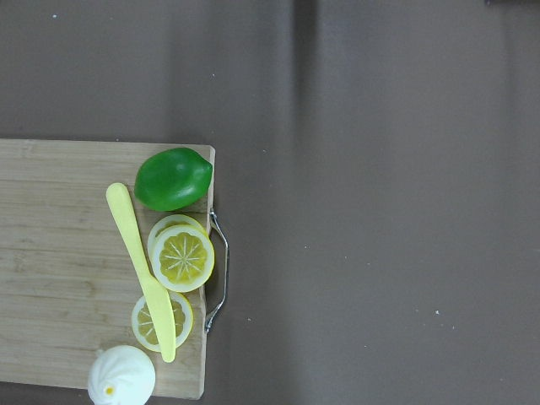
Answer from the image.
Kindly provide the distance between the spot at [164, 97] and the spot at [310, 144]. Report lengths in cm. Number only.
15.6
How far does the spot at [44, 190] lie from the point of view of this shot? Report lengths in cm. Number only.
38.5
Give the 3D distance separating the spot at [450, 361] and the spot at [145, 235]. Report lengths in cm. Number only.
31.1
Please report the distance between the lens and the spot at [310, 144]. Report lengths in cm. Number only.
38.3
